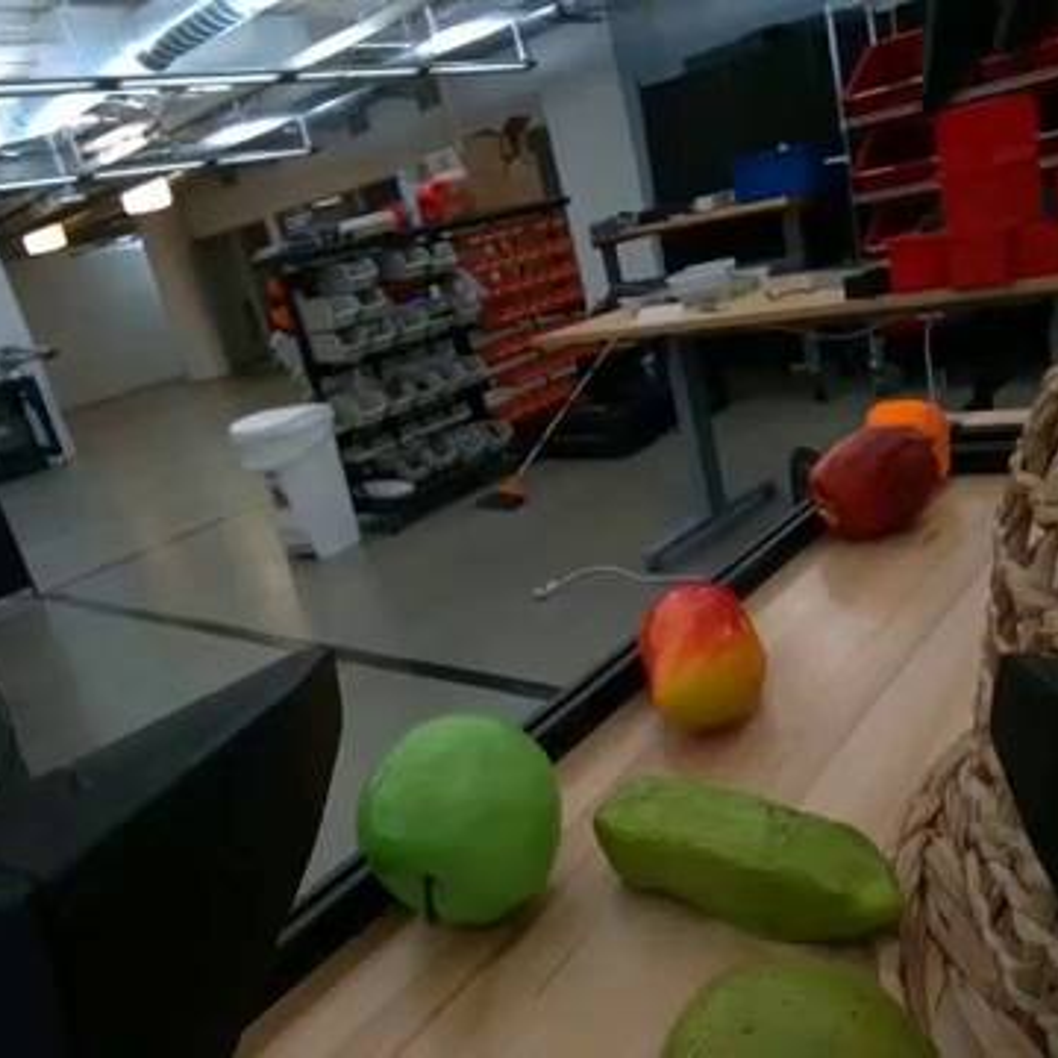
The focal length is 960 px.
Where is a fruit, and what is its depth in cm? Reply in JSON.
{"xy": [459, 803], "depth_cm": 36.6}
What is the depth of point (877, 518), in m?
0.682
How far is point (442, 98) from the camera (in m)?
5.525
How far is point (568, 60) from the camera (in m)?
5.362
